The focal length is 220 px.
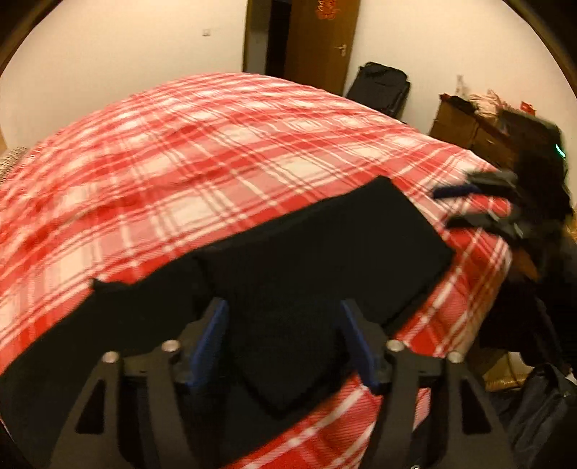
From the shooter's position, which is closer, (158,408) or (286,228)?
(158,408)

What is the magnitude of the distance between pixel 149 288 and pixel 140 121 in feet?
1.927

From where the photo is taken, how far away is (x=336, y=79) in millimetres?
1963

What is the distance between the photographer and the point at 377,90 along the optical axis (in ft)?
5.416

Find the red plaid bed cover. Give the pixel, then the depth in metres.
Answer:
(202,152), 0.337 metres

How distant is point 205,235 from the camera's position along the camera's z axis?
0.218 m

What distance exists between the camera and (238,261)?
0.170 meters

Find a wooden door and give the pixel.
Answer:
(321, 40)

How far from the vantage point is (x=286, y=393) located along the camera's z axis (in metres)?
0.125

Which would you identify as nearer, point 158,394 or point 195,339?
point 158,394

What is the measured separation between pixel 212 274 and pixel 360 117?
25.34 inches

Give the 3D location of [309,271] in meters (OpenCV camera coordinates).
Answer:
(0.023, 0.021, 0.180)

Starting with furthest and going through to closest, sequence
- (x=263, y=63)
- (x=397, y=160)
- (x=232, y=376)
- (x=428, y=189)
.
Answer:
(x=263, y=63) > (x=397, y=160) > (x=428, y=189) > (x=232, y=376)

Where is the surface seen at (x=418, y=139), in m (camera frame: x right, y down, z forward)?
(0.367, -0.286, 0.455)

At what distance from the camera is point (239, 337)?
14.2 centimetres

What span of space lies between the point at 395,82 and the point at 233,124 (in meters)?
2.126

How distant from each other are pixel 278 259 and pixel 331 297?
5.2cm

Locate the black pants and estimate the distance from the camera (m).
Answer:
(307, 260), 0.184 m

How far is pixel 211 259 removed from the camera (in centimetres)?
16.6

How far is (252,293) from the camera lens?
0.160 m

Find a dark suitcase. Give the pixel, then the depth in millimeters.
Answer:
(382, 87), 1602 millimeters
